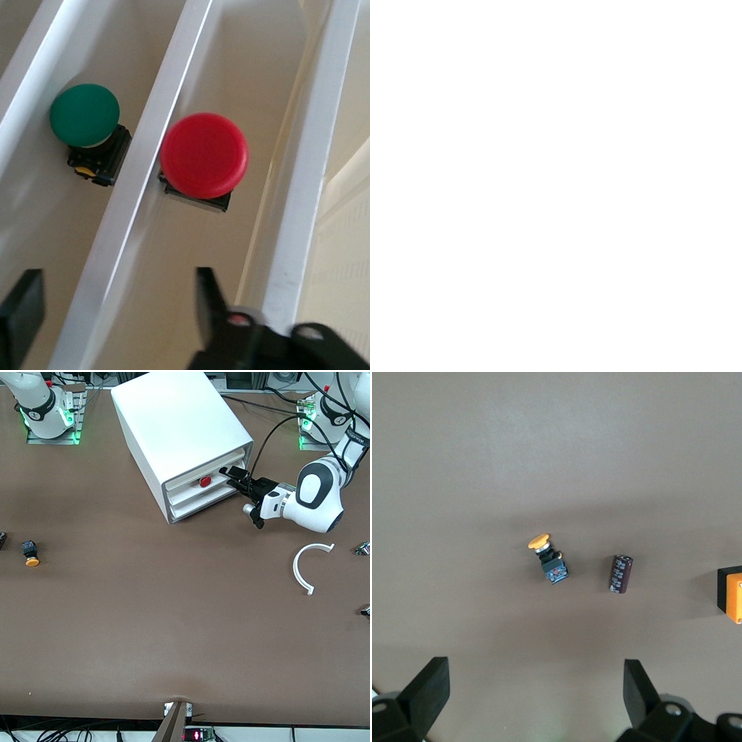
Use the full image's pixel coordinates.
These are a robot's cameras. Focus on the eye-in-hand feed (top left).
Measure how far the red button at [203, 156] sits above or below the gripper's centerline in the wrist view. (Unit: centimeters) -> up by 5.7
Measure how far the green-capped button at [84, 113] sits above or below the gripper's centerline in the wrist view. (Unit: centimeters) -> up by 7.5
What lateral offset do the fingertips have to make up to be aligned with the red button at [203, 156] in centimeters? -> right by 3.5
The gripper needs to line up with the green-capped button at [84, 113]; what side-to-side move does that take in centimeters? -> left by 2.2
